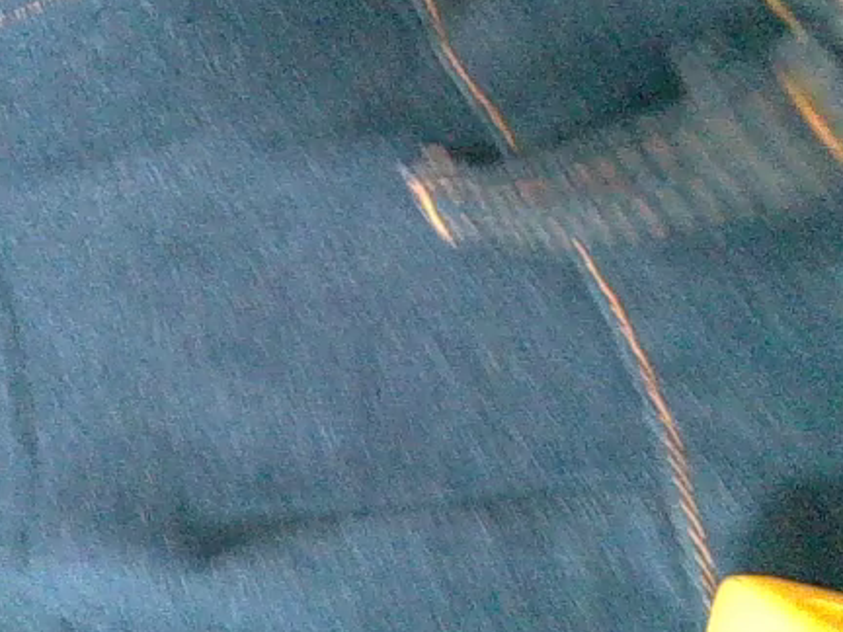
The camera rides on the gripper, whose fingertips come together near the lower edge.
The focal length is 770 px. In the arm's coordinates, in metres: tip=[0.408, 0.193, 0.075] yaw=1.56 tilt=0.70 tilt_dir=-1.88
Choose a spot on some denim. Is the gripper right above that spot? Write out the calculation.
Denim: at (330, 277)
Spot straight below the gripper: (514, 474)
Gap right in the picture ≈ -0.043 m
Gap up in the picture ≈ 0.029 m
Picture right, in the arm's axes = (cos(yaw), sin(yaw)) = (cos(1.56), sin(1.56)) = (0.011, 1.000)
Picture up, in the arm's axes = (-sin(yaw), cos(yaw)) = (-1.000, 0.011)
Move = gap right × picture right + gap up × picture up = -0.043 × (0.011, 1.000) + 0.029 × (-1.000, 0.011) = (-0.029, -0.043) m
New position = tip + move = (0.408, 0.193) + (-0.029, -0.043) = (0.379, 0.150) m
Distance to move = √((-0.029)² + (-0.043)²) = 0.052 m
Lined up (within 0.02 m)? 0.052 ≥ 0.02, so no
